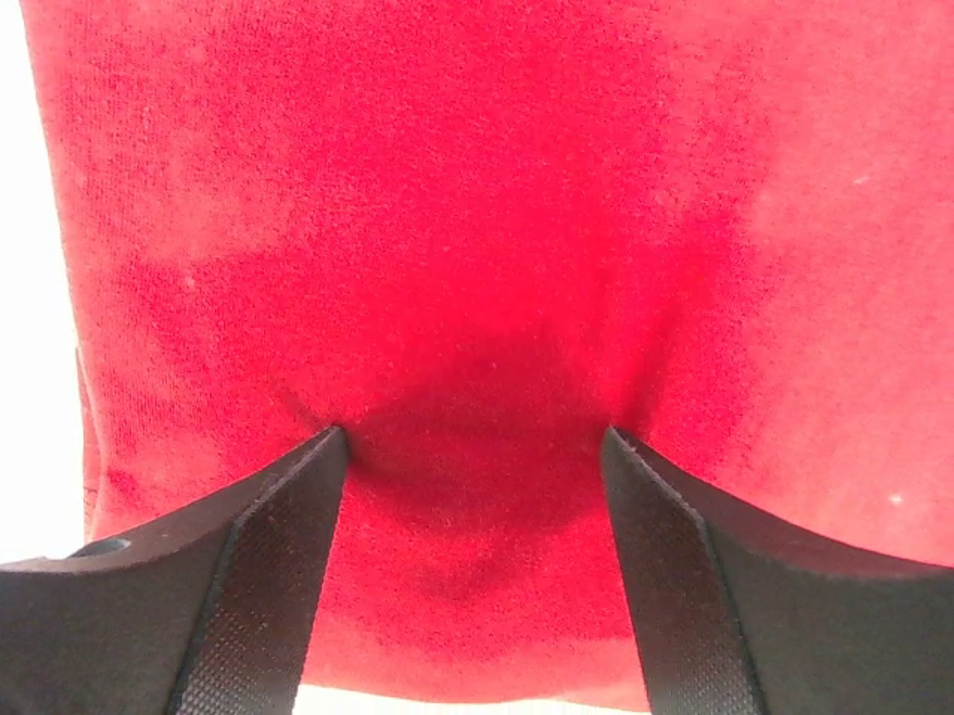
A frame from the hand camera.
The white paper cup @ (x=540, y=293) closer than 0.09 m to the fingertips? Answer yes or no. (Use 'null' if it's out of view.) null
At which pixel can you see the cloth, and how far away, in meters? (Use 'null' if it's out of view.) (x=477, y=224), 0.13 m
